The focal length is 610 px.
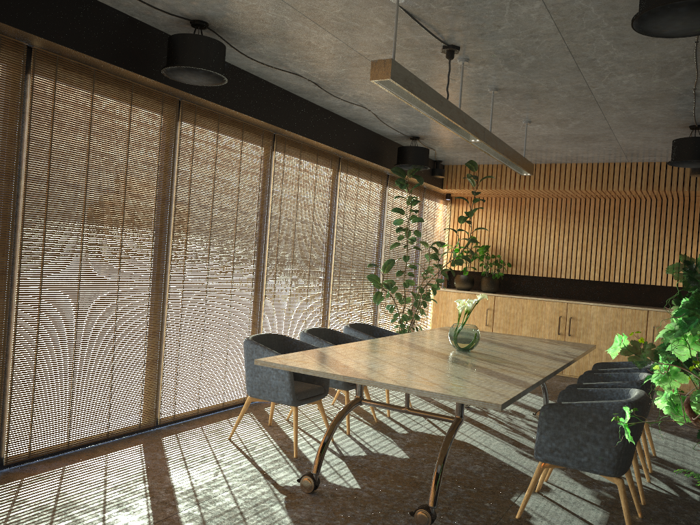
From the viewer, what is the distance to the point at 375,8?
4.31m

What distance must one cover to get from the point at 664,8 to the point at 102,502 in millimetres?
4365

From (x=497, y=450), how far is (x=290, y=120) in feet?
13.3

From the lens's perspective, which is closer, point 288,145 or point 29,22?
point 29,22

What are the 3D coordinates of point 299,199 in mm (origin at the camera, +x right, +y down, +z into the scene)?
(-620, -770, 7379)

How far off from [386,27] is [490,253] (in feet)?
24.3

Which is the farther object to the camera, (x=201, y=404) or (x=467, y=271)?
(x=467, y=271)

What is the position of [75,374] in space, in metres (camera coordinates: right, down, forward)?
(-2.19, 0.89, 4.84)

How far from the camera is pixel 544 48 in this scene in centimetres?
483

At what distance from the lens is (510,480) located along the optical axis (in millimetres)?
4932

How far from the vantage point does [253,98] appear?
615 cm

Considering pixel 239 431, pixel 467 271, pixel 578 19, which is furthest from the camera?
pixel 467 271

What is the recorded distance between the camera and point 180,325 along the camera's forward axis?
5.80 metres

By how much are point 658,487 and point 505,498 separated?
1478mm

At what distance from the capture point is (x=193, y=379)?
5997mm

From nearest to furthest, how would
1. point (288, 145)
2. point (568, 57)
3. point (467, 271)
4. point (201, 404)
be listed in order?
1. point (568, 57)
2. point (201, 404)
3. point (288, 145)
4. point (467, 271)

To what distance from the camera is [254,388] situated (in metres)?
5.37

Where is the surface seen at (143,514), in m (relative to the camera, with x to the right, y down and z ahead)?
(-1.31, 1.59, 3.84)

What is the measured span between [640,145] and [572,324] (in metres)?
3.33

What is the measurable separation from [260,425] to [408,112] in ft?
12.9

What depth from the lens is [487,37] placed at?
4701mm

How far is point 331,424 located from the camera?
14.8ft
